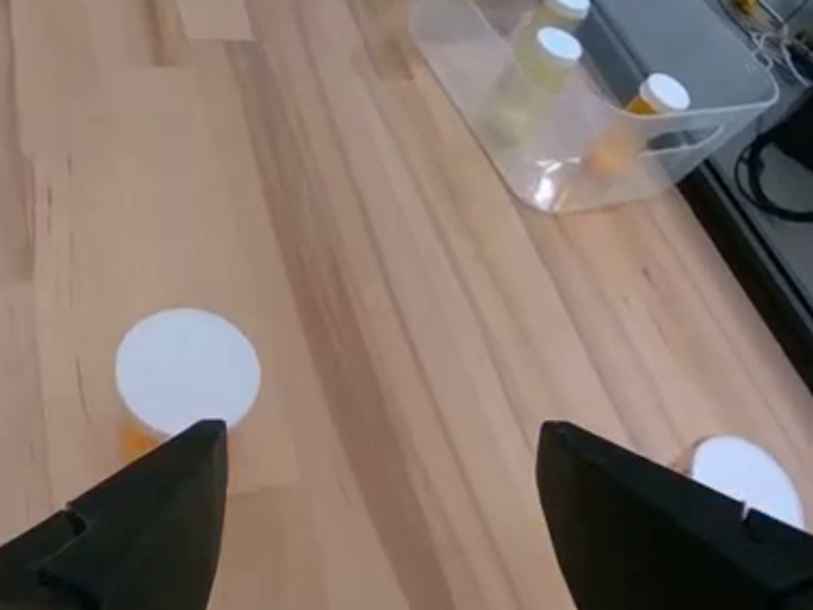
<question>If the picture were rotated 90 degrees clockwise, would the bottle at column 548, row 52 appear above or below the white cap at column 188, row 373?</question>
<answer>Below</answer>
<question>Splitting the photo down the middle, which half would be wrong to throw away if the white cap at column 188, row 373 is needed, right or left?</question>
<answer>Left</answer>
